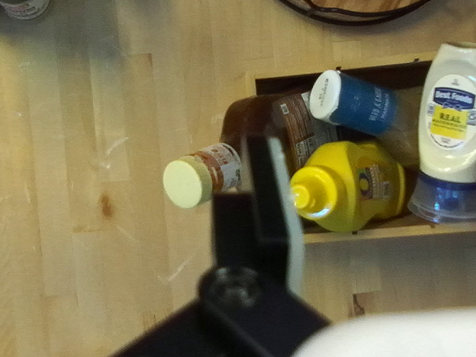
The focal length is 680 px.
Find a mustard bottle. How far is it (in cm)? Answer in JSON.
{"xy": [347, 190], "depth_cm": 52.2}
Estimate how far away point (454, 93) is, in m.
0.51
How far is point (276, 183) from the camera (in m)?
0.14
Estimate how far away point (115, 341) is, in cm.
61.9
